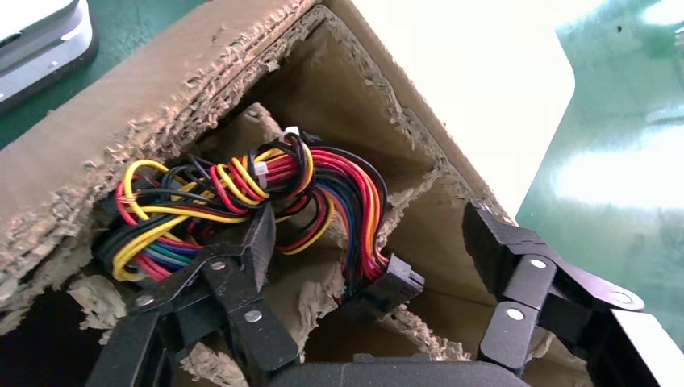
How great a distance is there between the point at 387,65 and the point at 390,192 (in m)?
0.07

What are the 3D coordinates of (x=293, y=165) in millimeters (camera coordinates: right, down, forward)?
(-21, -13, 144)

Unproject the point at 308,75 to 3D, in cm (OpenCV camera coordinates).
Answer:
(-2.1, -7.1, 20.5)

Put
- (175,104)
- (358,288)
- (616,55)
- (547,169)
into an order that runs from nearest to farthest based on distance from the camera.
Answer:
(175,104), (358,288), (547,169), (616,55)

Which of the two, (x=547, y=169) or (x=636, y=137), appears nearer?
(x=547, y=169)

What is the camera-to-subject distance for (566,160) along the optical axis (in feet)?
7.73

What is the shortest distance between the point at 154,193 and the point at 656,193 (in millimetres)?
4127

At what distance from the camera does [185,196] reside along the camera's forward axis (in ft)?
0.42

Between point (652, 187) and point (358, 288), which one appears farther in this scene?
point (652, 187)

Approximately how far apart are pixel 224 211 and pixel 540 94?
2.625 ft

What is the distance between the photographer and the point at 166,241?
0.12m

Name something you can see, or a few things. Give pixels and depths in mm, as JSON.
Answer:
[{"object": "black plug", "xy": [390, 283], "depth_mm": 171}]

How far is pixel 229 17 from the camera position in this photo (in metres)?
0.16

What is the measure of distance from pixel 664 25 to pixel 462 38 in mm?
4068

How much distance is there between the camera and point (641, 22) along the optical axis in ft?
9.92

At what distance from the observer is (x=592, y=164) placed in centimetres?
253.7

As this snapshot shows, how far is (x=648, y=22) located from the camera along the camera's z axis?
3104mm

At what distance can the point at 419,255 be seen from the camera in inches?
12.28
